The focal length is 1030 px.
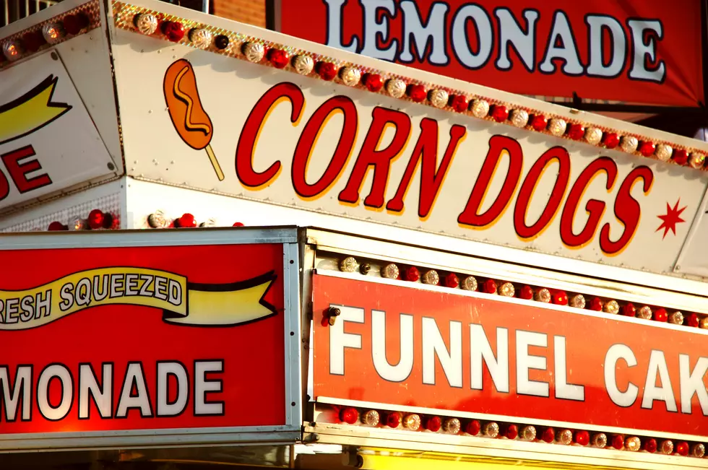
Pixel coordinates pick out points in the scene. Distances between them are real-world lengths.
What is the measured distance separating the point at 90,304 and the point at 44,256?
28 cm

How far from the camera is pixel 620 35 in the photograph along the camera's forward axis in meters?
7.07

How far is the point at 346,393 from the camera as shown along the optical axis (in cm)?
443

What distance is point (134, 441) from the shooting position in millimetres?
4012

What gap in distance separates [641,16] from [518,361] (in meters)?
3.17

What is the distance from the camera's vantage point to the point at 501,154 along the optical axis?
17.6 feet

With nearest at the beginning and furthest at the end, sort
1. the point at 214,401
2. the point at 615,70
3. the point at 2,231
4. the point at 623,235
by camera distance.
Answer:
the point at 214,401
the point at 2,231
the point at 623,235
the point at 615,70

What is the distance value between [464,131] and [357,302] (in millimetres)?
1178

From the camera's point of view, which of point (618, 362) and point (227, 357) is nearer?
point (227, 357)

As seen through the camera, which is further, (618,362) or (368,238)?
(618,362)

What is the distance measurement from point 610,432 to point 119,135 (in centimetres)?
299

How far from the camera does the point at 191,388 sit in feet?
13.4

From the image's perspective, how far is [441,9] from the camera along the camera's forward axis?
656 centimetres

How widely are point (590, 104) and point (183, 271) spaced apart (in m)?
4.03

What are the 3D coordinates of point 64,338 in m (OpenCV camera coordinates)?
(-1.16, 0.41, 4.12)

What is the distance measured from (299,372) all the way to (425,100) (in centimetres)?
162

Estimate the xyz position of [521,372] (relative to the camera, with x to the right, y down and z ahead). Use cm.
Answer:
(84, 69, 516)

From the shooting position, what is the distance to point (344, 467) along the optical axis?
4738mm

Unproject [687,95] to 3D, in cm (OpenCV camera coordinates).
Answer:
(234, -98, 722)

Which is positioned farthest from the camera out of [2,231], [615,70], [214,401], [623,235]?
[615,70]

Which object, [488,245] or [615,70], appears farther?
[615,70]

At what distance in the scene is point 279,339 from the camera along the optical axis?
4129mm

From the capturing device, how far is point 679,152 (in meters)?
5.94
